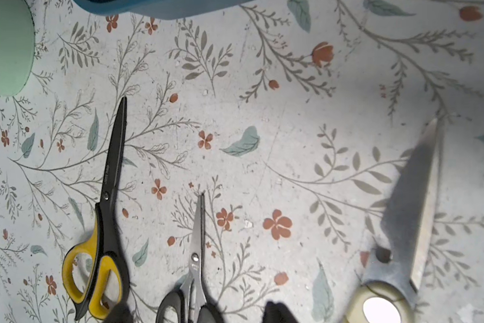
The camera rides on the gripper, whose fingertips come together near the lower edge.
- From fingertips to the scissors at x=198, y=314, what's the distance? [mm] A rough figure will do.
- 142 mm.
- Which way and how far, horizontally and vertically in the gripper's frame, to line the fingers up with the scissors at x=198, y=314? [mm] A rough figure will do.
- 4 mm left, 113 mm down.
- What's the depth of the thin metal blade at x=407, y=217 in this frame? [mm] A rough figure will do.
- 149 mm.
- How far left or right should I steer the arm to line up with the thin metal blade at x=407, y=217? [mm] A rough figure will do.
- 94 mm right.
